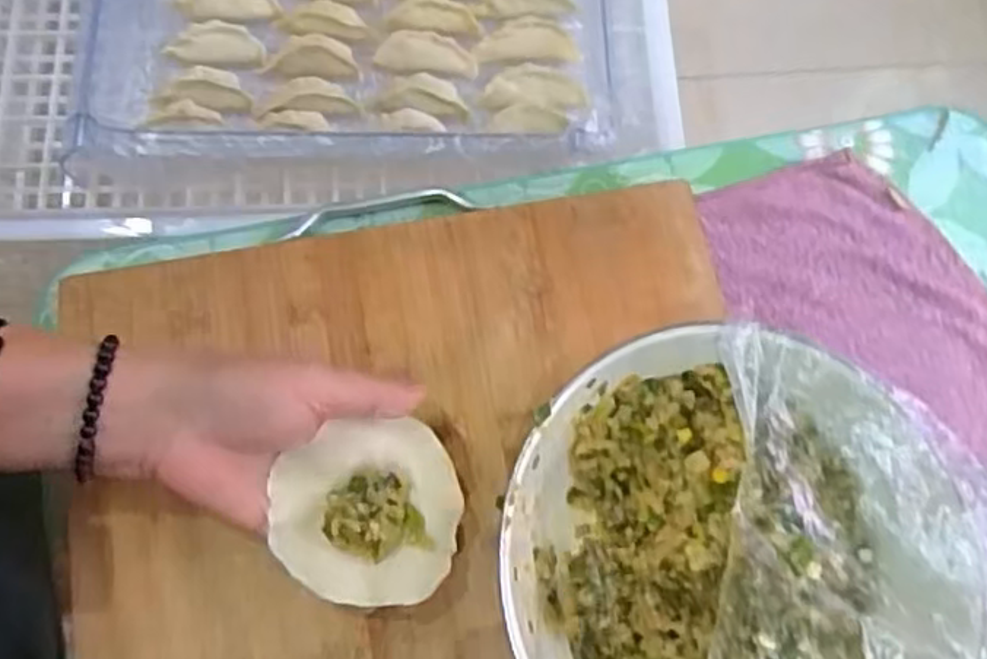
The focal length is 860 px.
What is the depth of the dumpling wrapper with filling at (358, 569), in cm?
38.4
